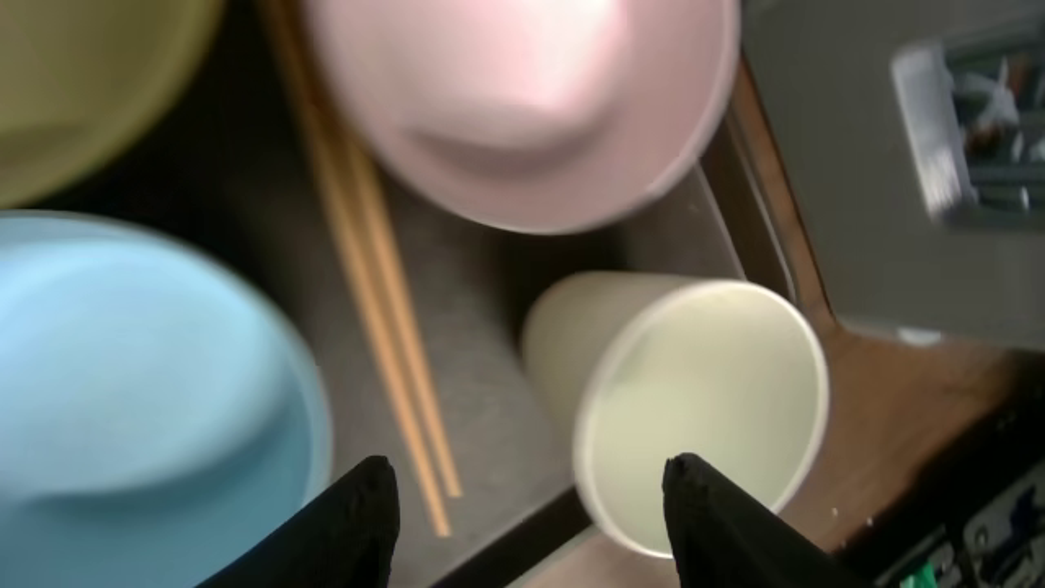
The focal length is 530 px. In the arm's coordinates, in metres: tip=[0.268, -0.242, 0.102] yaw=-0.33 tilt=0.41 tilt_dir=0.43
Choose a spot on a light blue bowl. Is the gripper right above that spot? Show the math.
Light blue bowl: at (165, 415)
Spot straight below the gripper: (434, 336)
Gap right in the image ~ -0.091 m
Gap up in the image ~ -0.023 m
Image right, in the arm's axes = (cos(yaw), sin(yaw)) = (cos(-0.33), sin(-0.33)) = (0.946, -0.324)
Image up, in the arm's axes = (-sin(yaw), cos(yaw)) = (0.324, 0.946)
Move = gap right * image right + gap up * image up = -0.091 * (0.946, -0.324) + (-0.023) * (0.324, 0.946) = (-0.094, 0.008) m
Goal = tip + move = (0.268, -0.242) + (-0.094, 0.008) = (0.174, -0.234) m
Distance to move = sqrt((-0.094)**2 + 0.008**2) = 0.094 m
Lined up (within 0.02 m)? 0.094 >= 0.02, so no
